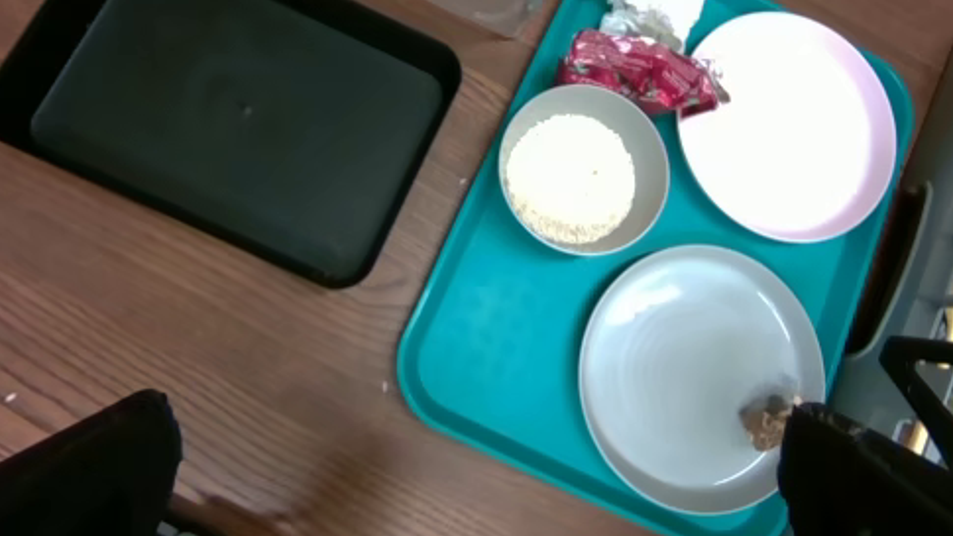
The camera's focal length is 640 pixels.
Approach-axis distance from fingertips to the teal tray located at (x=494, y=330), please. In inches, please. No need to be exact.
12 inches
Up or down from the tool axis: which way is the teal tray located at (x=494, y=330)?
down
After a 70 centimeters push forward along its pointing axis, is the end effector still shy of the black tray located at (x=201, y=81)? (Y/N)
N
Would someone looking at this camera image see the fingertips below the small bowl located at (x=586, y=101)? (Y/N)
Y
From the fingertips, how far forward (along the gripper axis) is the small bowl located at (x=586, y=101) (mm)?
373 millimeters
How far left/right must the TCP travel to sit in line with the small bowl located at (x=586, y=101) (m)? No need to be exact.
right by 0.08 meters
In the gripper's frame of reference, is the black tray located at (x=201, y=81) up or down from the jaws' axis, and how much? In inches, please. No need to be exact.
down by 2 inches
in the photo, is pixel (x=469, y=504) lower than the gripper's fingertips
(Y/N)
Y
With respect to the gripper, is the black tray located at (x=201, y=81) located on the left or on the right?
left
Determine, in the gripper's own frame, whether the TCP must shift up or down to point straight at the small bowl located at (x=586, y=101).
down
